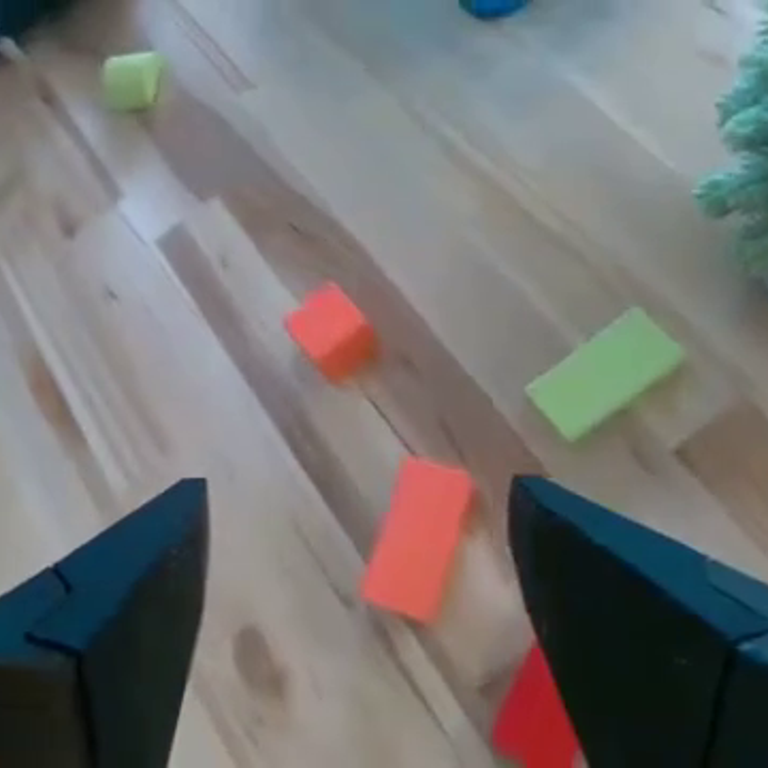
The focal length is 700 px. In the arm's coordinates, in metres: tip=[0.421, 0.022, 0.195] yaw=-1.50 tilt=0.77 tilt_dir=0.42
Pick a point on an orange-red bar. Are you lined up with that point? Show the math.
Orange-red bar: at (417, 538)
Going straight down, the gripper lands at: (479, 590)
Gap right in the image ≈ -0.021 m
Gap up in the image ≈ 0.018 m
Image right, in the arm's axes = (cos(yaw), sin(yaw)) = (cos(-1.50), sin(-1.50)) = (0.071, -0.997)
Image up, in the arm's axes = (-sin(yaw), cos(yaw)) = (0.997, 0.071)
Move = gap right · image right + gap up · image up = -0.021 · (0.071, -0.997) + 0.018 · (0.997, 0.071) = (0.016, 0.022) m
Goal = tip + move = (0.421, 0.022) + (0.016, 0.022) = (0.437, 0.044) m
Length of the move = √(0.016² + 0.022²) = 0.027 m
Lined up (within 0.02 m)? 0.027 ≥ 0.02, so no
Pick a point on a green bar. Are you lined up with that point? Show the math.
Green bar: at (602, 376)
Going straight down, the gripper lands at: (479, 590)
Gap right in the image ≈ 0.058 m
Gap up in the image ≈ 0.084 m
Image right, in the arm's axes = (cos(yaw), sin(yaw)) = (cos(-1.50), sin(-1.50)) = (0.071, -0.997)
Image up, in the arm's axes = (-sin(yaw), cos(yaw)) = (0.997, 0.071)
Move = gap right · image right + gap up · image up = 0.058 · (0.071, -0.997) + 0.084 · (0.997, 0.071) = (0.088, -0.052) m
Goal = tip + move = (0.421, 0.022) + (0.088, -0.052) = (0.509, -0.030) m
Length of the move = √(0.088² + (-0.052)²) = 0.102 m
Lined up (within 0.02 m)? 0.102 ≥ 0.02, so no
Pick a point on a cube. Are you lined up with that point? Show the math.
Cube: at (331, 331)
Going straight down, the gripper lands at: (479, 590)
Gap right in the image ≈ -0.054 m
Gap up in the image ≈ 0.111 m
Image right, in the arm's axes = (cos(yaw), sin(yaw)) = (cos(-1.50), sin(-1.50)) = (0.071, -0.997)
Image up, in the arm's axes = (-sin(yaw), cos(yaw)) = (0.997, 0.071)
Move = gap right · image right + gap up · image up = -0.054 · (0.071, -0.997) + 0.111 · (0.997, 0.071) = (0.107, 0.062) m
Goal = tip + move = (0.421, 0.022) + (0.107, 0.062) = (0.528, 0.084) m
Length of the move = √(0.107² + 0.062²) = 0.124 m
Lined up (within 0.02 m)? 0.124 ≥ 0.02, so no
